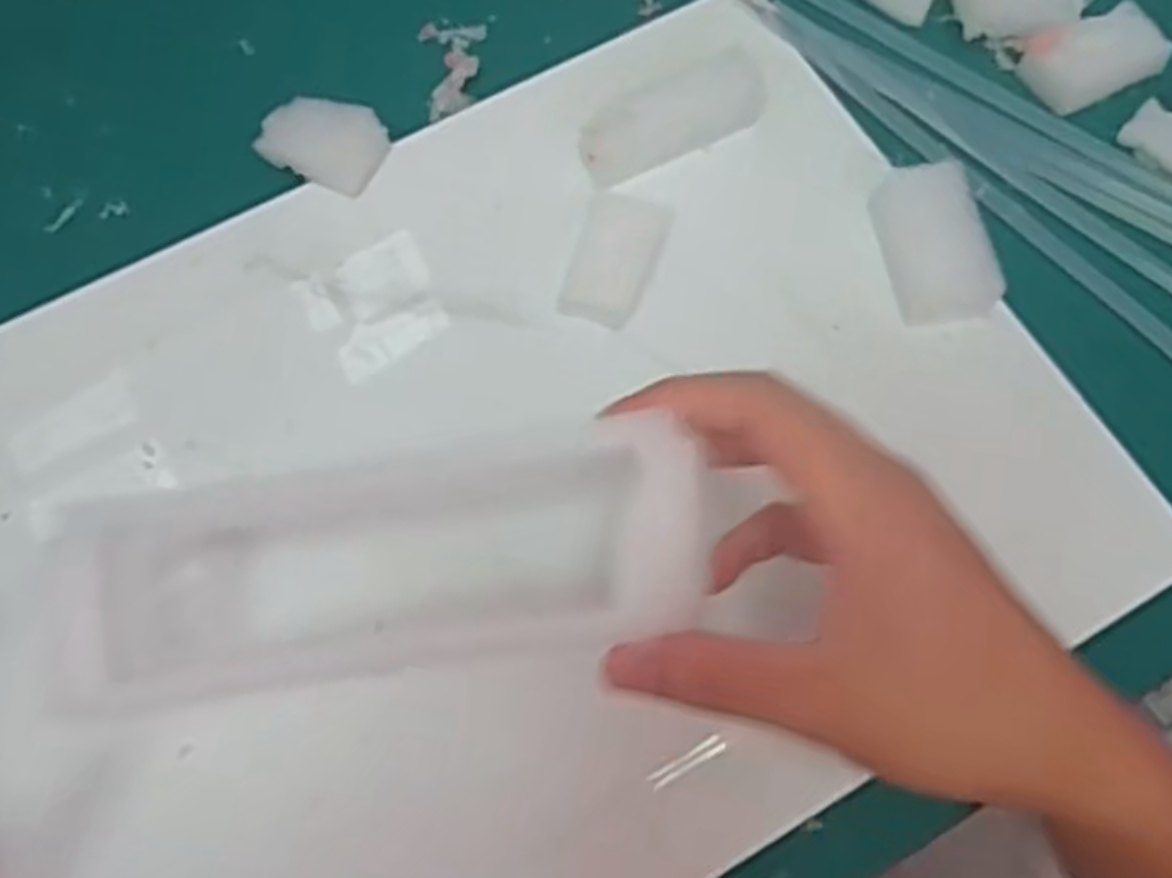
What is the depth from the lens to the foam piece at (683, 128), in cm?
45.2
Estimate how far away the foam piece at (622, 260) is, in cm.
43.4
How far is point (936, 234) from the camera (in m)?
0.416
